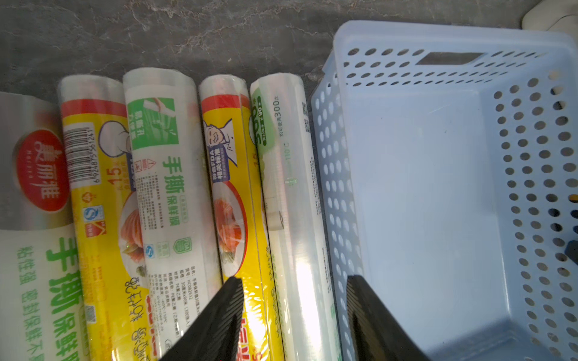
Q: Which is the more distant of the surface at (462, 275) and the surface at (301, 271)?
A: The surface at (462, 275).
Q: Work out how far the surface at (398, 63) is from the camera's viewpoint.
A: ~176 millimeters.
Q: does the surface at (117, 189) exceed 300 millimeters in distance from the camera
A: No.
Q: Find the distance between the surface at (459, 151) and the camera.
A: ~252 millimeters.
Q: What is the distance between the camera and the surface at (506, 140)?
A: ~240 millimeters.
